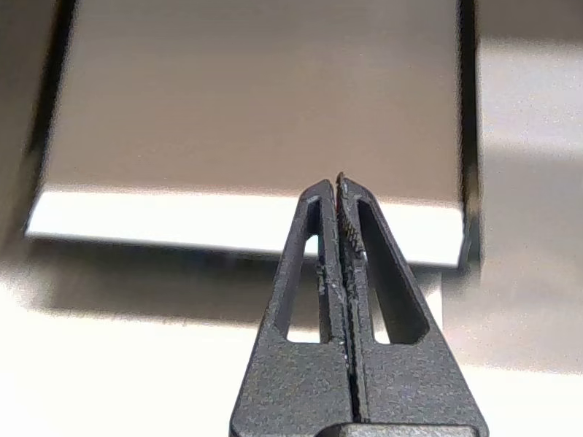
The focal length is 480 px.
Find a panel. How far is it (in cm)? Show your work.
Location: (258, 82)
Edges: (60, 100), (460, 110)
Size in the image = sqrt((460 - 60)^2 + (110 - 100)^2) = 400 px
True size: about 20.2 cm
Depth = focal length * true size / size in the image = 480 * 20.2 / 400 = 24.2 cm
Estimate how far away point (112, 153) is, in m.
0.231
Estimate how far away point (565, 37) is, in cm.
32.7
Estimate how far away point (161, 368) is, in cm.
26.9
